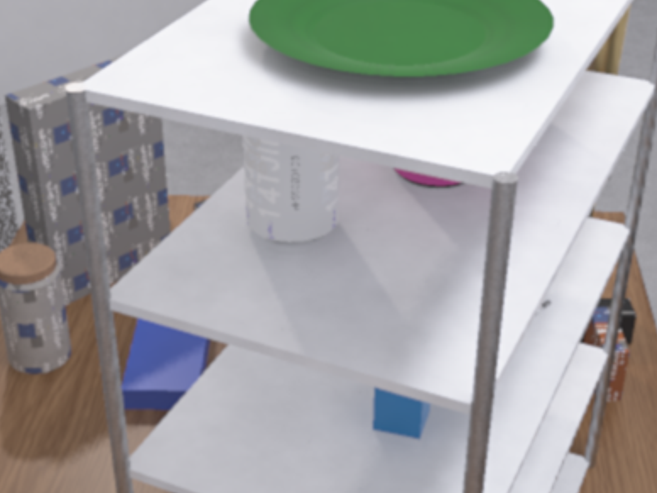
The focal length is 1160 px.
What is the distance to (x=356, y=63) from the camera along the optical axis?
662mm

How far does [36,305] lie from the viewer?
4.345 ft

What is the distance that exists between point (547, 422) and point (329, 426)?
1.007 ft

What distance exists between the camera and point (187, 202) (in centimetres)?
173.3

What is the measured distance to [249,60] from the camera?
0.69m

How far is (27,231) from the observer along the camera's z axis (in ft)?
4.84

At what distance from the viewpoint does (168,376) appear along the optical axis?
4.374 feet

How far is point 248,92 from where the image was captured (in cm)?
65.5

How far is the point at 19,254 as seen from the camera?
4.385 feet

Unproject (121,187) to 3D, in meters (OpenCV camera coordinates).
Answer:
(-0.269, -0.077, 1.492)

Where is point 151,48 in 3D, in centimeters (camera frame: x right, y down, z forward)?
(-10.9, -12.2, 70.9)

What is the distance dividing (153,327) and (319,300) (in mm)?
712

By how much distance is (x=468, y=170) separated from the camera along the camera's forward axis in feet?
1.90

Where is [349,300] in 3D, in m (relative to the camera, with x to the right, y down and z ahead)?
(0.013, 0.034, 0.737)
